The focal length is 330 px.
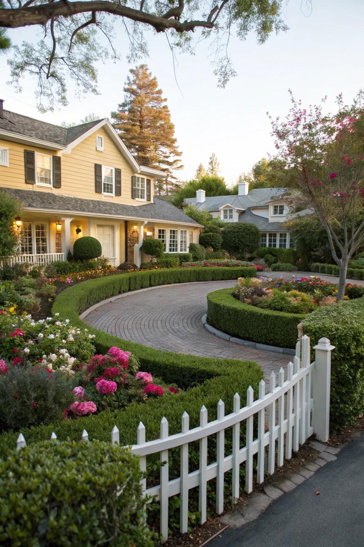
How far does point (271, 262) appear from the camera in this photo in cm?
2852

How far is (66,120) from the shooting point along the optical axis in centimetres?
4572

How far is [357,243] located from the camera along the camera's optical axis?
921 centimetres

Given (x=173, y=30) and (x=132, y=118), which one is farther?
(x=132, y=118)

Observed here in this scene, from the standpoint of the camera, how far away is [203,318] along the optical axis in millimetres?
10281

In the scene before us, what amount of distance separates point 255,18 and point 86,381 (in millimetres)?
9568

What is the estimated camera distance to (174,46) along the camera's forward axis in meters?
9.02

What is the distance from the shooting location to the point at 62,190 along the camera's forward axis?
17.8 metres

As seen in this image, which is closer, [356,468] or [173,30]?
[356,468]

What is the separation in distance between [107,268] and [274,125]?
11038 mm

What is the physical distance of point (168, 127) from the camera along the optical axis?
41.4 m

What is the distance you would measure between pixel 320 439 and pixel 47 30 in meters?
11.1

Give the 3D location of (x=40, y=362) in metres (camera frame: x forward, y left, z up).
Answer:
(4.83, 2.05, -1.29)

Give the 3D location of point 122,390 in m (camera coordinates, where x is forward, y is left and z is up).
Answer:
(3.91, 0.70, -1.37)

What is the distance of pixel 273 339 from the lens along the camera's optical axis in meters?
7.57

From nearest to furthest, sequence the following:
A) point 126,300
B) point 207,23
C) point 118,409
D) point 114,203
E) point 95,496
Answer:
point 95,496
point 118,409
point 207,23
point 126,300
point 114,203

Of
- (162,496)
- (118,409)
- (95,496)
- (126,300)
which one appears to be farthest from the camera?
(126,300)

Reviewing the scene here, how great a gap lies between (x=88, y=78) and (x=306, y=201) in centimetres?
749

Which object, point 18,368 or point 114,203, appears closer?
point 18,368

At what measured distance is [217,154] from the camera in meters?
59.6

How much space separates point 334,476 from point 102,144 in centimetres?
2023

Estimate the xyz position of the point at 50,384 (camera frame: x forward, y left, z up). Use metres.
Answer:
(2.94, 1.16, -0.98)

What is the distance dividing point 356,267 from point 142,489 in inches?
952
